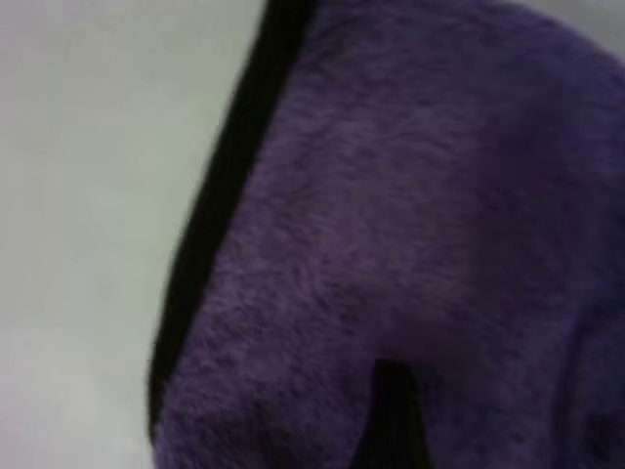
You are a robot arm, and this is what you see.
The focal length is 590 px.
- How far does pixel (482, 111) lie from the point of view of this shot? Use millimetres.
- 116mm
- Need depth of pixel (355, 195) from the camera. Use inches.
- 4.7in
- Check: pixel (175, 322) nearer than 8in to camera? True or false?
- true
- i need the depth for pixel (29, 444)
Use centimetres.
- 14.0cm
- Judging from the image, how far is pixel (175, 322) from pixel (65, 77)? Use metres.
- 0.055m
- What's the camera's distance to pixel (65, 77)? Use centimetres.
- 12.1cm
